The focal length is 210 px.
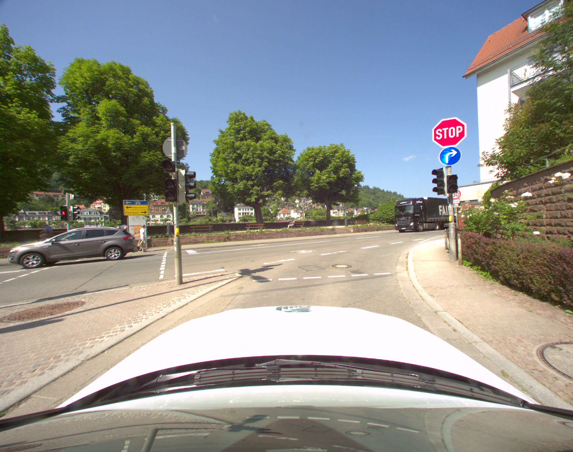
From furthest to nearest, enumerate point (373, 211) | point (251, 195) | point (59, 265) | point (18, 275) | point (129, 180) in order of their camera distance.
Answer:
point (373, 211)
point (251, 195)
point (129, 180)
point (59, 265)
point (18, 275)

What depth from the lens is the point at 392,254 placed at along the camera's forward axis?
949cm

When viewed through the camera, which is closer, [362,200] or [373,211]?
[362,200]

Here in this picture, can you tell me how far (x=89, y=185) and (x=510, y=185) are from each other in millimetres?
23947

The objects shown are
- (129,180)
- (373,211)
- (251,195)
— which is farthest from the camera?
(373,211)

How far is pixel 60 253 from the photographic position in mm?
9611

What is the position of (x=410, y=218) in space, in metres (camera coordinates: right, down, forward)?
(13.56, -0.74, 24.28)

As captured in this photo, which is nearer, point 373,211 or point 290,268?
point 290,268

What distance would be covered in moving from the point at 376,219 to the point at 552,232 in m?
29.3

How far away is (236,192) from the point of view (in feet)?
80.8

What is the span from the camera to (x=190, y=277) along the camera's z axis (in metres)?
6.48

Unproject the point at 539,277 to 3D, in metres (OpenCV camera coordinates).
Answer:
(3.86, 0.81, 3.33)

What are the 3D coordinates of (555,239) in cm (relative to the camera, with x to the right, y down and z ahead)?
(500, 27, 405)

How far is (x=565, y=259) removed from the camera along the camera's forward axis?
289 cm

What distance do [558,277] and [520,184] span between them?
4.75 metres

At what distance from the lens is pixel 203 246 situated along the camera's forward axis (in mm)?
16266

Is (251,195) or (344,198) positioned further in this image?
(344,198)

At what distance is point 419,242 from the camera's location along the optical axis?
13.7m

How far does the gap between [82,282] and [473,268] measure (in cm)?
1080

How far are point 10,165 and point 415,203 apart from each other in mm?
36902

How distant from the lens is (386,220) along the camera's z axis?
1285 inches

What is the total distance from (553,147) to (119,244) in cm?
1714

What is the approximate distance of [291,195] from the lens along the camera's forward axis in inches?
1080
